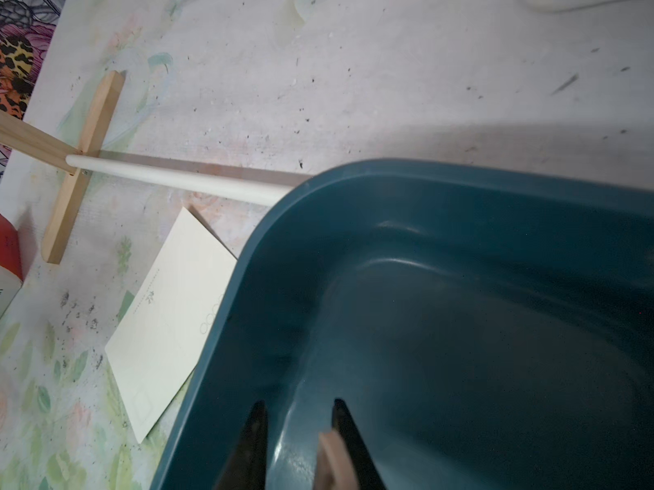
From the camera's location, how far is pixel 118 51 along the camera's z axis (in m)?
0.345

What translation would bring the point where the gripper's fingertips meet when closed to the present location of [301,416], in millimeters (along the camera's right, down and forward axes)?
(-4, 32, 52)

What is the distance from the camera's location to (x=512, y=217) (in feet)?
0.282

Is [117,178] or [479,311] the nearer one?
[479,311]

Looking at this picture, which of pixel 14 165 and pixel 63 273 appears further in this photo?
pixel 14 165

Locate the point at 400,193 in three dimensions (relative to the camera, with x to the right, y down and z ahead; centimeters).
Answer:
(2.4, -1.6, 9.5)

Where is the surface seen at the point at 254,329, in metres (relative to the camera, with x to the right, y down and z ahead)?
(-0.032, 0.035, 0.116)

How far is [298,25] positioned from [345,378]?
0.243 m

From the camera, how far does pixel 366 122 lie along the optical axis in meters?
0.179

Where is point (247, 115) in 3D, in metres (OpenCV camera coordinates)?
(-0.066, -0.099, 0.223)

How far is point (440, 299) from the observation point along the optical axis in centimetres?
13.5

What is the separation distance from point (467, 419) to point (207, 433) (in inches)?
4.36

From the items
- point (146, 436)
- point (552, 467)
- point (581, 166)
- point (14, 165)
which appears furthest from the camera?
point (14, 165)

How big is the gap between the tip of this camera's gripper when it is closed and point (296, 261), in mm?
56

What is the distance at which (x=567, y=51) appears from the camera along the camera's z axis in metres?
0.146

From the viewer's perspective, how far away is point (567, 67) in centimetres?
14.5

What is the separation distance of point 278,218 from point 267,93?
158mm

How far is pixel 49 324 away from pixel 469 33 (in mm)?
446

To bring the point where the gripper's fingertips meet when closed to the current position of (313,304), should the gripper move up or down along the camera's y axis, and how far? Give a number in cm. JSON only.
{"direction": "up", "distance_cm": 2.4}

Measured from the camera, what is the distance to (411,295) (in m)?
0.139

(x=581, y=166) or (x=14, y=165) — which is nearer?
(x=581, y=166)

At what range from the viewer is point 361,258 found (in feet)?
0.476

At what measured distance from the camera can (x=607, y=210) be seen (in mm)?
70

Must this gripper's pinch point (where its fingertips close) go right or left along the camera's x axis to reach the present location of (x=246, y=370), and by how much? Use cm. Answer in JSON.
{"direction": "left", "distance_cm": 2.7}

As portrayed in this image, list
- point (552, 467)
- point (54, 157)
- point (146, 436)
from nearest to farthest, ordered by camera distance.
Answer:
point (552, 467) < point (146, 436) < point (54, 157)

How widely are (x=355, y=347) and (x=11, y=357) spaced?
433 mm
